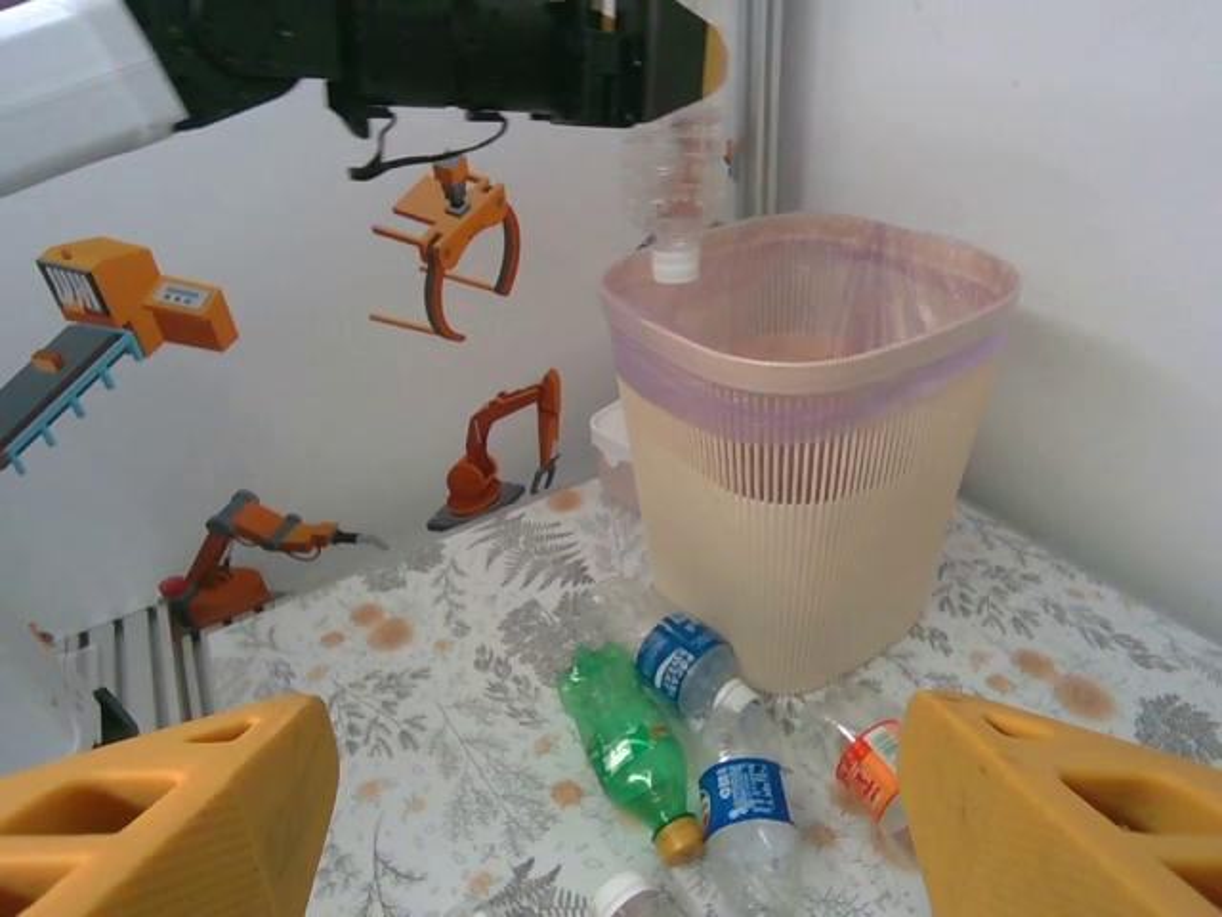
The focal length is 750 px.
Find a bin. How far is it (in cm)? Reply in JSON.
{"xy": [804, 386], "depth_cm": 42.2}
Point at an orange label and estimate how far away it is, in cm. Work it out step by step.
Location: (867, 768)
Edge pixels: (867, 730), (867, 809)
Apparent size = 809 − 730 = 79 px
Physical size ≈ 4.7 cm
Distance from the camera = focal length × physical size ÷ apparent size = 750 × 4.7 ÷ 79 = 44.6 cm
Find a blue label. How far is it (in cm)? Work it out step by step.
Location: (739, 788)
Edge pixels: (701, 800), (784, 787)
Apparent size = √((784 − 701)² + (800 − 787)²) = 84 px
Physical size ≈ 5.3 cm
Distance from the camera = focal length × physical size ÷ apparent size = 750 × 5.3 ÷ 84 = 47.3 cm
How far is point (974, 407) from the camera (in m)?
0.49
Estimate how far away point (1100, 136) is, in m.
0.60
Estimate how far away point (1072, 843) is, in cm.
6.1
